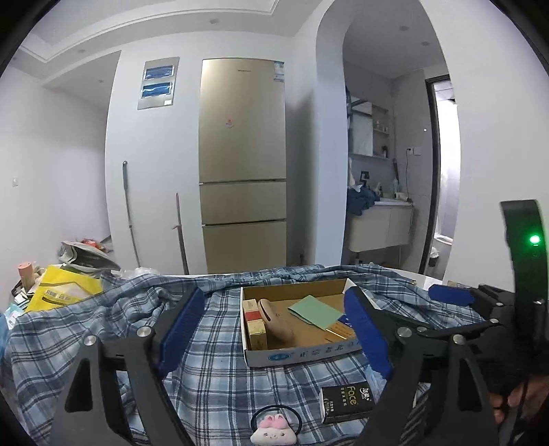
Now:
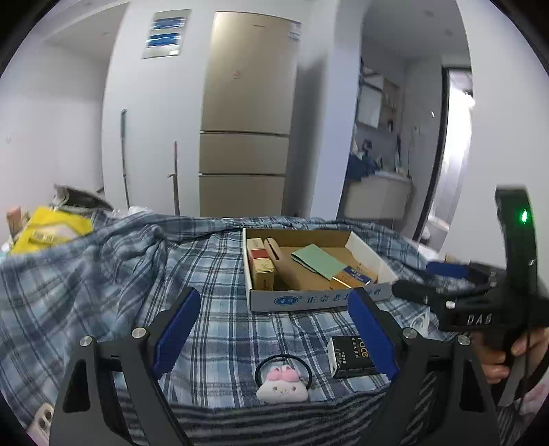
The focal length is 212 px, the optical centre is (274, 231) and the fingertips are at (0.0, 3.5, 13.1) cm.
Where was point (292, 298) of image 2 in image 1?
[285, 354]
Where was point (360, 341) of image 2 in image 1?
[349, 390]
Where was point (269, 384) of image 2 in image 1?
[260, 431]
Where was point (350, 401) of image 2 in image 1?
[339, 443]
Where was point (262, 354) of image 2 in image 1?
[258, 405]
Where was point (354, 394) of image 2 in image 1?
[343, 437]
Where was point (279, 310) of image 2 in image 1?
[274, 365]
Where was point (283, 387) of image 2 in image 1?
[273, 433]
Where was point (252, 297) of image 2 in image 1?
[247, 356]
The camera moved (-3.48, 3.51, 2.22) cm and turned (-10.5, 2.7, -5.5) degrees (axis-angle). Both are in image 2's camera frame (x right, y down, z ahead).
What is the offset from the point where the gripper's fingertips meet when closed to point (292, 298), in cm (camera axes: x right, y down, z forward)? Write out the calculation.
Match in image 1: (285, 354)
Lens distortion: large, but it has little effect on this depth
Corrected for the turn = (285, 354) rotated by (10.5, -2.7, 5.5) degrees = (265, 307)
Shift in x = 265 - 292 = -27 px
Pixels from centre = 265 - 274 = -9 px
Depth = (focal length · move right - pixels from centre · move ahead) / shift = (212 · (-3.48) - (-9) · 2.22) / (-27) = (-737.76 - (-19.98)) / (-27) = -717.78 / (-27) = 26.6 cm
Right of the camera ≈ 2.4 cm
Down from the camera ≈ 8.7 cm
From the fingertips = (right, down, depth) - fingertips = (2.4, 8.7, 26.6) - (0.0, 3.5, 13.1) = (2.4, 5.2, 13.5) cm
Would the fingertips close on that exact spot? no
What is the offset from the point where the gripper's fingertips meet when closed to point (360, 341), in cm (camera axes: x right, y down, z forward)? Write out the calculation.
Match in image 1: (349, 390)
Lens distortion: large, but it has little effect on this depth
Corrected for the turn = (349, 390) rotated by (10.5, -2.7, 5.5) degrees = (319, 340)
Shift in x = 319 - 360 = -41 px
Pixels from centre = 319 - 274 = 45 px
Depth = (focal length · move right - pixels from centre · move ahead) / shift = (212 · (-3.48) - 45 · 2.22) / (-41) = (-737.76 - 99.9) / (-41) = -837.66 / (-41) = 20.4 cm
Right of the camera ≈ 9.9 cm
Down from the camera ≈ 12.6 cm
From the fingertips = (right, down, depth) - fingertips = (9.9, 12.6, 20.4) - (0.0, 3.5, 13.1) = (9.9, 9.1, 7.3) cm
Would the fingertips close on that exact spot? no
